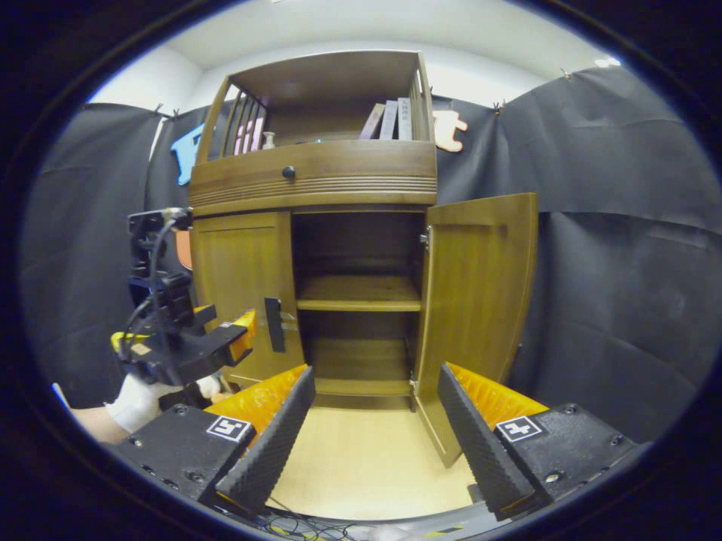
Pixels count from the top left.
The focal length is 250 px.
distance point (215, 379) and the handle at (274, 324)
Answer in centimetres. 38.9 centimeters
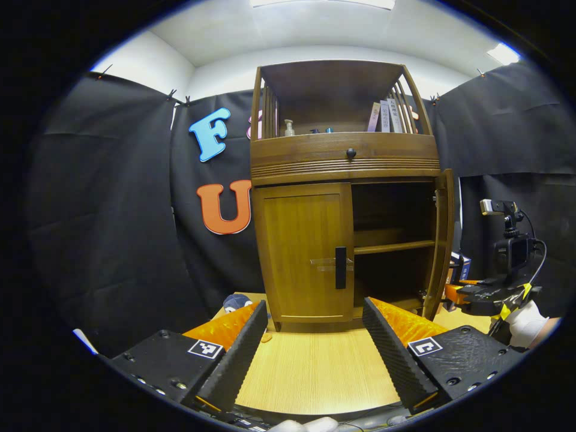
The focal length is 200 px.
distance the dark upright handle at (341, 267) and the wooden shoe cabinet at (345, 155)
Answer in centimetres. 33.2 centimeters
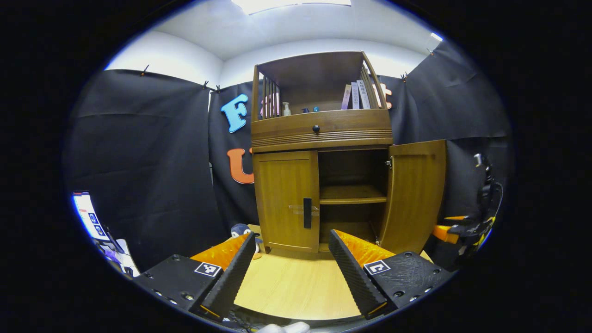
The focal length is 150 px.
distance the wooden shoe cabinet at (323, 129) and the black handle at (307, 212)
Answer in centimetres. 33.9 centimeters
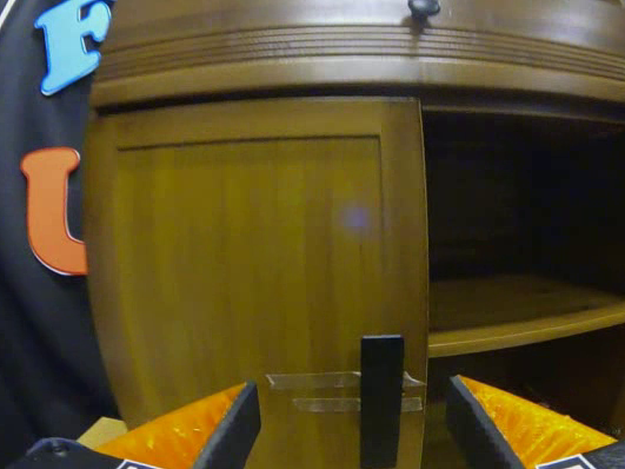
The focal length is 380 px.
distance the round knob at (421, 6) and the dark vertical handle at (380, 401)
Answer in centimetres. 32.8 centimeters
